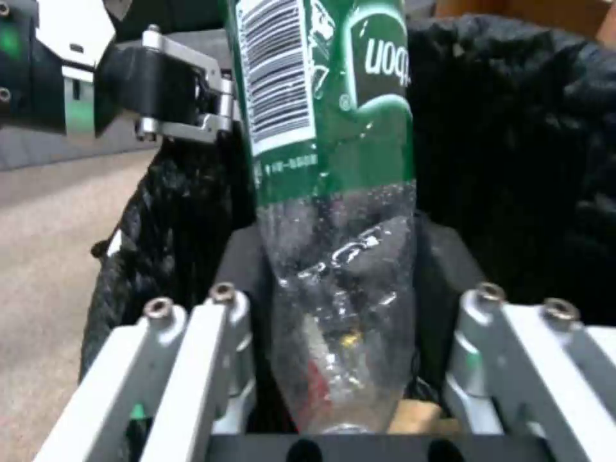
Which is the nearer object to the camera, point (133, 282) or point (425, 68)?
point (133, 282)

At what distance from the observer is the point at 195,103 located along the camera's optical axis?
191mm

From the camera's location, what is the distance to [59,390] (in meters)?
0.410

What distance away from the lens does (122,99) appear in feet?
0.568

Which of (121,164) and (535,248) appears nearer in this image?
(535,248)

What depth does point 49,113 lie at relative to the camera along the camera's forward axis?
164 millimetres

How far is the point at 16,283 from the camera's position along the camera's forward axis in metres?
0.504

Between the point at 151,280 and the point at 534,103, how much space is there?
233 mm

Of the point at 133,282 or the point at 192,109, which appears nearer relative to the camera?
the point at 133,282

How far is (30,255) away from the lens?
53.5 centimetres

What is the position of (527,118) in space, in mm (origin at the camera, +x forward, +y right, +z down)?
(186, 131, -51)

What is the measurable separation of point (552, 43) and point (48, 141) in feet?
2.776

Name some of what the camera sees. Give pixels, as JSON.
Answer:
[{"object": "white barcode panel", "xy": [276, 76]}]

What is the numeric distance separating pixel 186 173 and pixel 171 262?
1.70 inches

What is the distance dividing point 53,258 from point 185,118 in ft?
1.682

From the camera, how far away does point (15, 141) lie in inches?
24.96

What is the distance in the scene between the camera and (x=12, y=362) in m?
0.430

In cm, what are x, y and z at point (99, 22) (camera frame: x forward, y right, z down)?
(17.0, -11.4, -8.5)
